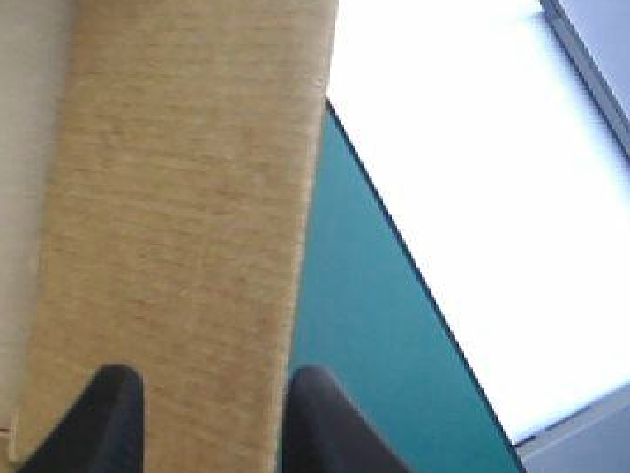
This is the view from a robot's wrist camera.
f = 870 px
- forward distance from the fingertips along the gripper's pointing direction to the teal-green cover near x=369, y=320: 7.3 inches
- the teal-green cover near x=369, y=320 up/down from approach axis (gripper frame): 3.3 inches down
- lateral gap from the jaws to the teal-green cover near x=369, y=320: 2.4 inches to the right
